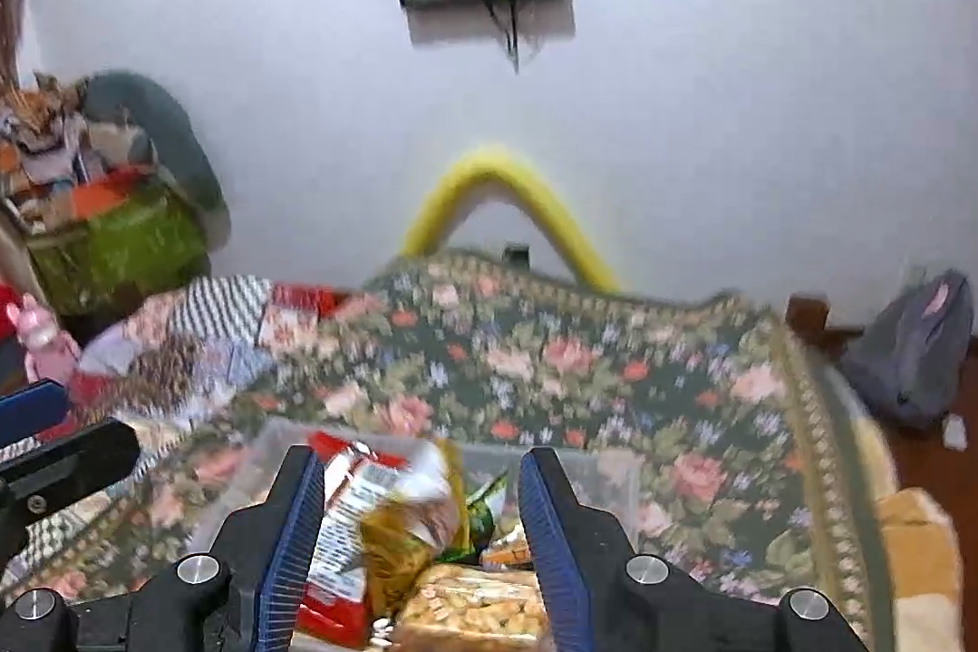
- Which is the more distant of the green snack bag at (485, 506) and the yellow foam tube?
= yellow foam tube
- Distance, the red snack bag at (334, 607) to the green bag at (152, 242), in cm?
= 158.2
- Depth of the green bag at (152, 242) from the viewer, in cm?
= 157.7
